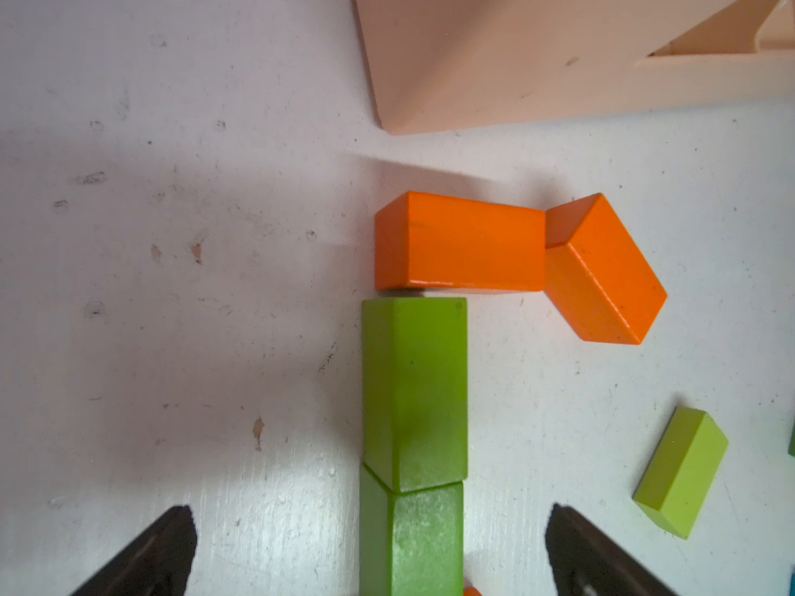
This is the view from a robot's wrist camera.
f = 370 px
> Report the distance the green blocks at column 413, row 390 lies ahead of the fingertips along the gripper's heading. I need it in centimetres. Return JSON.
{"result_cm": 3.6}
> I need to point straight at the green blocks at column 413, row 390. How much left/right, how much up/down (centimetres)? Return JSON. Use signs: + is right and down.
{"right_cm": 1.6, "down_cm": -1.5}
